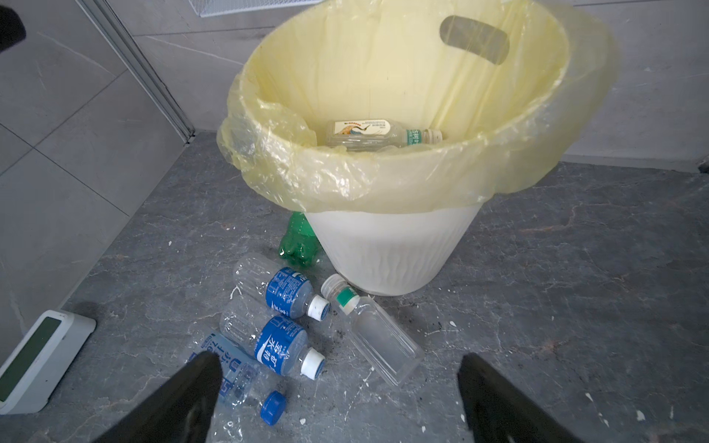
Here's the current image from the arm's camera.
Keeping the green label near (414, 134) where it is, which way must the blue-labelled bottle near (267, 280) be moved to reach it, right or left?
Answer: right
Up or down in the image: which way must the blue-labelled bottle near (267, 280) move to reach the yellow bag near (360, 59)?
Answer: up
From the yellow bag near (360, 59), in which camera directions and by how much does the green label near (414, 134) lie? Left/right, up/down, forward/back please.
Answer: 7.9 cm right, then 8.0 cm down, then 3.1 cm forward
